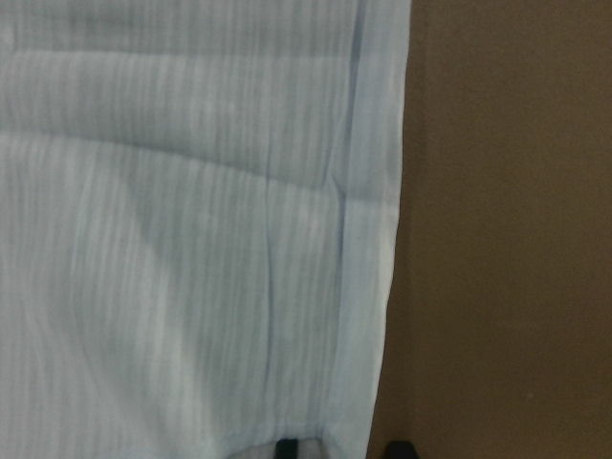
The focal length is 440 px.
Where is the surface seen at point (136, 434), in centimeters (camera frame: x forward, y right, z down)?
(14.7, -5.7, 6.9)

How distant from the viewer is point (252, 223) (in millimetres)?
145

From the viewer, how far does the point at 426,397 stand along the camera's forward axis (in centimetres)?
14.8

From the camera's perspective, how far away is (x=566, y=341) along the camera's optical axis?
0.489ft

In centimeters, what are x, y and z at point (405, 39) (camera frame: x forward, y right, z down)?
(14.4, 3.2, -6.1)

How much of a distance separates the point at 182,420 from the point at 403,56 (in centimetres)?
14.0

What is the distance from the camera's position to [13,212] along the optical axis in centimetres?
14.3

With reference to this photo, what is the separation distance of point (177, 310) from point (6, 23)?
0.108 m

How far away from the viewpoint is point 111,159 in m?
0.143

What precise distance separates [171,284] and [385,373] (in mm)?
77

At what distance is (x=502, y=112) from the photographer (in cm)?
14.6

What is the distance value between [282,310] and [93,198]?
72 mm

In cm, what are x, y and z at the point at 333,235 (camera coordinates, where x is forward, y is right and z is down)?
(14.5, 0.9, 0.2)

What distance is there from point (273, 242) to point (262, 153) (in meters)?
0.029

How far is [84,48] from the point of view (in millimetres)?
142

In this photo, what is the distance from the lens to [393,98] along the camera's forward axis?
0.144 m

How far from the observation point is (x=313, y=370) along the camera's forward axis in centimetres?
14.7
